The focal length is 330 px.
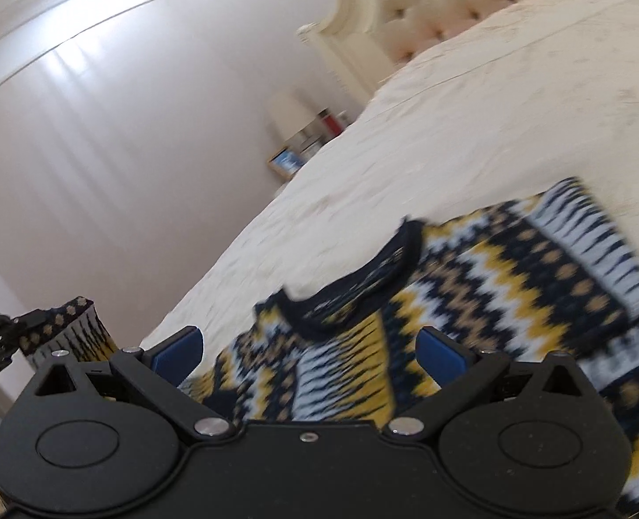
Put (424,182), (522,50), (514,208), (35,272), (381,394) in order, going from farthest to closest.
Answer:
(35,272)
(522,50)
(424,182)
(514,208)
(381,394)

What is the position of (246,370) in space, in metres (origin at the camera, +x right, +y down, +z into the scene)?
(-0.081, 0.124, 0.346)

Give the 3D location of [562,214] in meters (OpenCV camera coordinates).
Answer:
(0.175, -0.032, 0.188)

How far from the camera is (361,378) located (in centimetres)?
22.2

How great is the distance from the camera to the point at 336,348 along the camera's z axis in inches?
10.74

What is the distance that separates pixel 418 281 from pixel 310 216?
0.366 meters

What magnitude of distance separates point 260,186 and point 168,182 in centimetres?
46.5

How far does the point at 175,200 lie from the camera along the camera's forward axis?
136.3 centimetres

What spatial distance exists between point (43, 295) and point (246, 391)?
49.66 inches

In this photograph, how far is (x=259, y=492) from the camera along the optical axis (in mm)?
41

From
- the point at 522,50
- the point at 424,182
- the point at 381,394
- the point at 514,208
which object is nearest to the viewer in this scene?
the point at 381,394

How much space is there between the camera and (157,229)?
130.6 cm

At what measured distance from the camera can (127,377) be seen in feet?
0.230

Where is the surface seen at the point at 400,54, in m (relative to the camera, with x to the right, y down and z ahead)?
(0.317, -0.784, 1.057)

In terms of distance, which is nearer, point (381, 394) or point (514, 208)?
point (381, 394)

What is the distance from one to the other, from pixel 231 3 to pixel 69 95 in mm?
967

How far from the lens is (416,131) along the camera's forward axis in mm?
595

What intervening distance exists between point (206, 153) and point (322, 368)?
1.448 meters

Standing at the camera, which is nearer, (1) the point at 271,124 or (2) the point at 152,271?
(2) the point at 152,271

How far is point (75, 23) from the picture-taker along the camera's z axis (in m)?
1.067

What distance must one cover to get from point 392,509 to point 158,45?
6.504 feet

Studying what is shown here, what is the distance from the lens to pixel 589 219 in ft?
0.539

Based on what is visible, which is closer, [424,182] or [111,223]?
[424,182]
